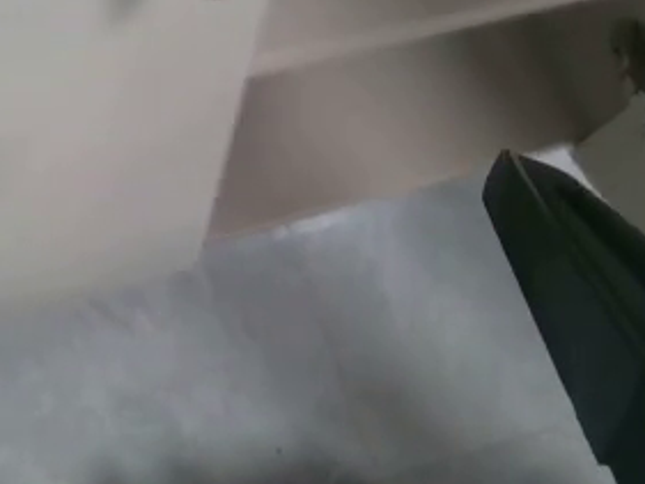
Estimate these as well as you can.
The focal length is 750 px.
Who's farther from the camera here, the spot at (166,81) or the spot at (30,377)?
1: the spot at (30,377)
2: the spot at (166,81)
1
What's the distance from my viewpoint to the spot at (363,198)?
1: 124.5 centimetres
2: 65.5 centimetres
2
Roughly how far is the spot at (200,407) from the spot at (363,198) in the actual scene?
1: 24.2 centimetres
2: 83.6 centimetres
3: 45.0 centimetres
1
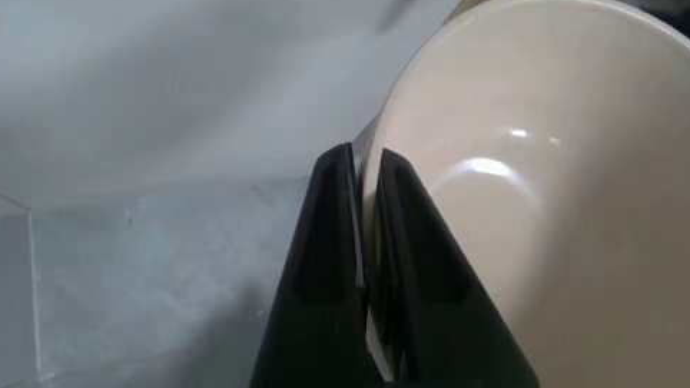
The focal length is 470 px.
Who's farther from the camera here, the spot at (465,26) or the spot at (663,212)?
1: the spot at (663,212)
2: the spot at (465,26)
1
What's the distance from my viewpoint to the spot at (672,90)?
1: 7.4 centimetres
2: 67.8 centimetres
3: 32.4 centimetres
4: 15.5 centimetres
4
Roughly how far is the spot at (663,212) from the spot at (672,90) in the actual scene?
1: 2.0 centimetres
2: 4.2 centimetres
2
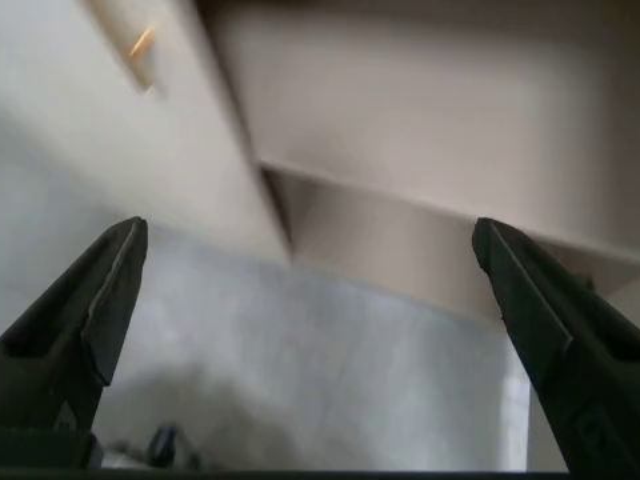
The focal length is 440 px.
Who's farther from the camera here, the spot at (30,20) or the spot at (332,46)?
1: the spot at (30,20)
2: the spot at (332,46)
2
What's the distance from my viewpoint to the spot at (18,135)?
1: 266.5 centimetres
2: 59.1 centimetres
3: 125.6 centimetres
2
Roughly how far is the spot at (30,20) from the spot at (211,258) in the actual scene?
1: 59.3 centimetres
2: 28.9 centimetres
3: 121.7 centimetres
1
